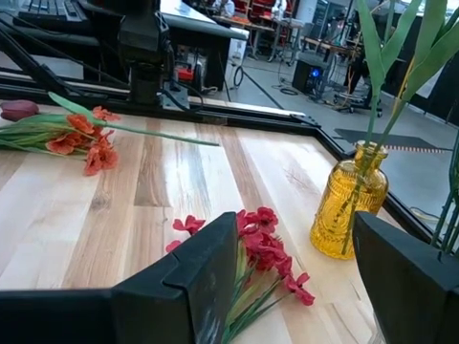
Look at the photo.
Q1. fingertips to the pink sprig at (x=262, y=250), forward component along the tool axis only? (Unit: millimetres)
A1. 139 millimetres forward.

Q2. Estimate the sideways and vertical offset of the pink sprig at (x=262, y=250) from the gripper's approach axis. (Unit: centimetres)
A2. The alignment correction needed for the pink sprig at (x=262, y=250) in the gripper frame is 1.6 centimetres to the left and 10.4 centimetres down.

